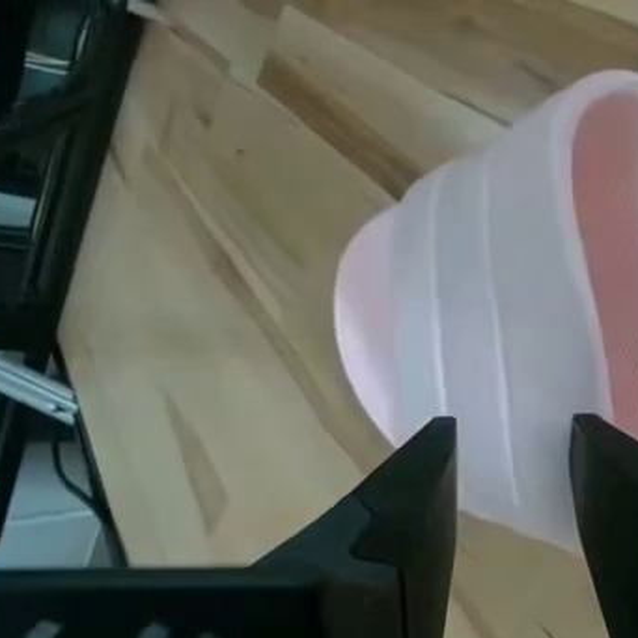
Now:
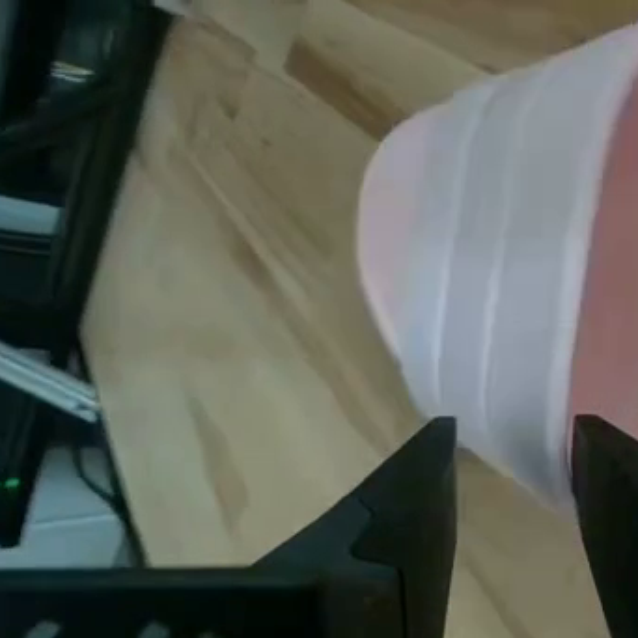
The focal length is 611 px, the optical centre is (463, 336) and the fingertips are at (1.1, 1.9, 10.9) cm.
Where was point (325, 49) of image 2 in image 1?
[297, 65]
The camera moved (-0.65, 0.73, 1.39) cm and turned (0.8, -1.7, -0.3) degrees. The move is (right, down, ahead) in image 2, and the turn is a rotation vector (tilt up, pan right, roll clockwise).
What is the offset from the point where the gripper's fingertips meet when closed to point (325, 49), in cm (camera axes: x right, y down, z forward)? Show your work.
Match in image 1: (297, 65)
Lens distortion: small
With the camera's turn undone = (297, 65) rotated by (-0.8, 1.7, 0.3) degrees = (319, 76)
Parallax in y = 76 - 49 = 27 px
Pixels from centre = 76 - 336 = -260 px
Depth = (focal length × move down - pixels from centre × move ahead) / parallax = (611 × 0.73 - (-260) × 1.39) / 27 = (446.03 - (-361.4)) / 27 = 807.43 / 27 = 29.9 cm
Right of the camera ≈ -6.8 cm
Down from the camera ≈ -14.2 cm
Offset = (right, down, depth) - fingertips = (-6.8, -14.2, 29.9) - (1.1, 1.9, 10.9) = (-7.9, -16.1, 19.0) cm
Between the fingers? no
